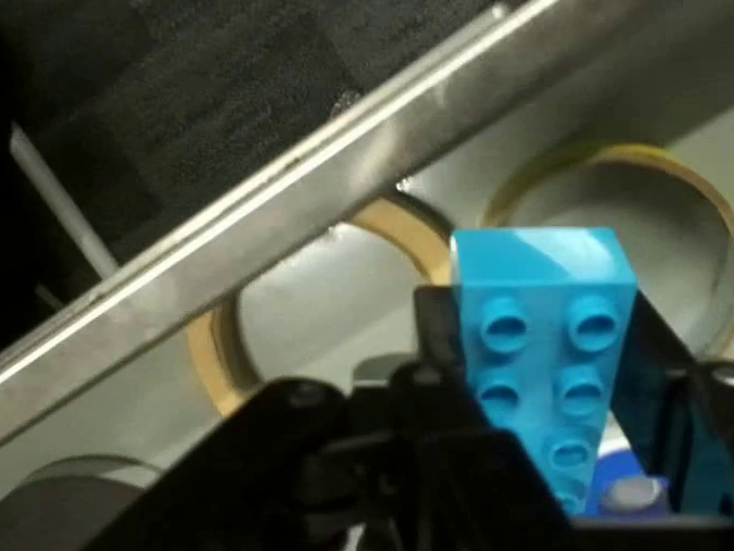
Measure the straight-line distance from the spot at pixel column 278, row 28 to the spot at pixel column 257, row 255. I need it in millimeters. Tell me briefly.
Approximately 937 mm.
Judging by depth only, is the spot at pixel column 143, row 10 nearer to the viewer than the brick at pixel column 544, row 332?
nope
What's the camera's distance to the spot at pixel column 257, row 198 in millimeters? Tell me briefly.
Its depth is about 187 mm.
